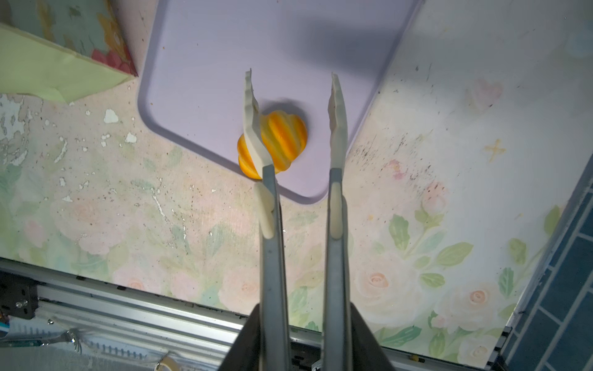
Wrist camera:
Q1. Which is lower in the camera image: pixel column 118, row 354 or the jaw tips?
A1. pixel column 118, row 354

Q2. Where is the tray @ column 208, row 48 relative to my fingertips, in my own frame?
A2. left: 10.9 centimetres, then up: 12.2 centimetres, then forward: 24.2 centimetres

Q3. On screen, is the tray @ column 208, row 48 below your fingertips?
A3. no

